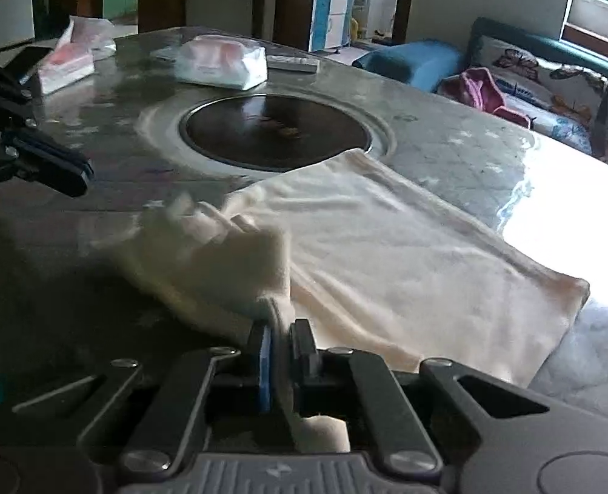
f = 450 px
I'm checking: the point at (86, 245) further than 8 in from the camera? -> yes
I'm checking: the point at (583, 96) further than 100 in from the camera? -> no
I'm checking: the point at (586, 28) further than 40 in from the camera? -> yes
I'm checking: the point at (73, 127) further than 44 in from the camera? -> no
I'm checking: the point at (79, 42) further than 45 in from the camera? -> no
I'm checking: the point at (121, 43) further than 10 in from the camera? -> yes
